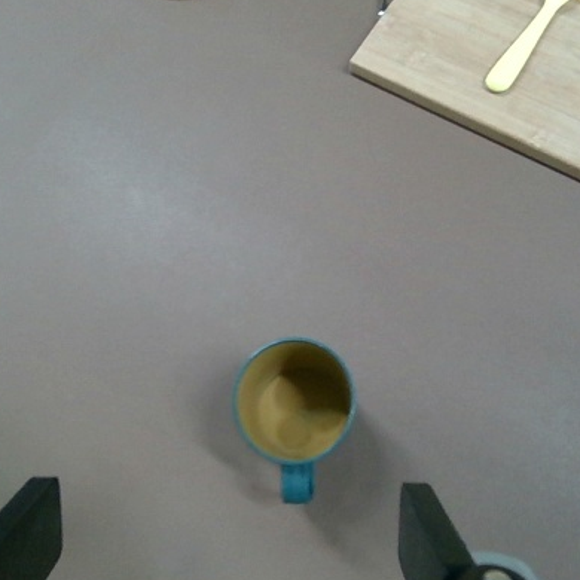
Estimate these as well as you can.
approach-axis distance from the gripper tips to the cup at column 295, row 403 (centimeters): 28.5
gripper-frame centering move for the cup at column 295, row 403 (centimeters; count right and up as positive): [+3.1, -4.7]
